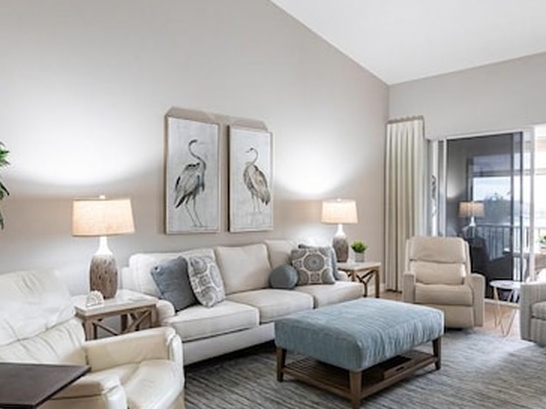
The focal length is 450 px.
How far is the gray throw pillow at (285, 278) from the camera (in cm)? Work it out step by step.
Edge pixels: (269, 276), (298, 276)
Actual size ≈ 29.0 cm
Size in the image = 298 − 269 = 29 px
Distance = focal length × actual size ÷ size in the image = 450 × 29.0 ÷ 29 = 450.0 cm
